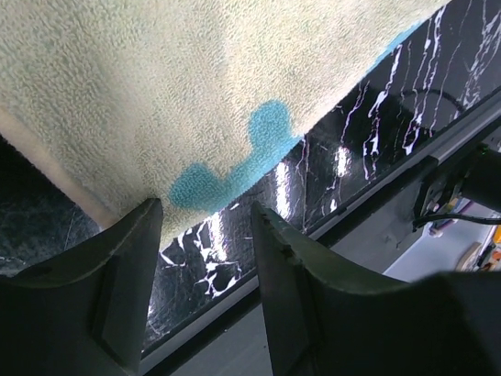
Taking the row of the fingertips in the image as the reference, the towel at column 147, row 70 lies above it.
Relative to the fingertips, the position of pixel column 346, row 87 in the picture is higher.
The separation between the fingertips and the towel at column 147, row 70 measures 6.1cm.
